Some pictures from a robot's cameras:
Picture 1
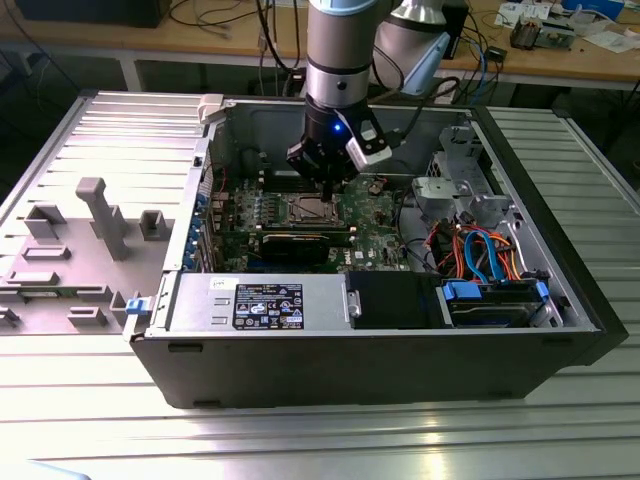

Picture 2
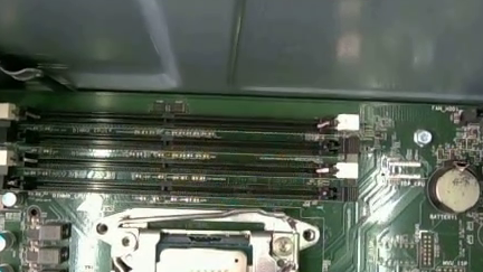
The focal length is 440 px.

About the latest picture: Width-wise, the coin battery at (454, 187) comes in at 2.4 cm.
